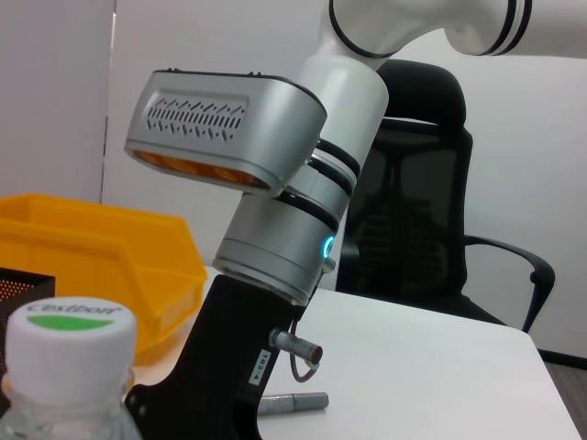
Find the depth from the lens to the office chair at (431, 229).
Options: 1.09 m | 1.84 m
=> 1.84 m
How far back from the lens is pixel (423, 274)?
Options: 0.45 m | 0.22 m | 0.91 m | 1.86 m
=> 1.86 m
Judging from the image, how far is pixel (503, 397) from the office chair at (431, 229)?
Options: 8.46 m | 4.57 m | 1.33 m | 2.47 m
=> 1.33 m
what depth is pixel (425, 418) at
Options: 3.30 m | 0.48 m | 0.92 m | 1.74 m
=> 0.48 m
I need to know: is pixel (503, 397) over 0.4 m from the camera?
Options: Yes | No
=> Yes
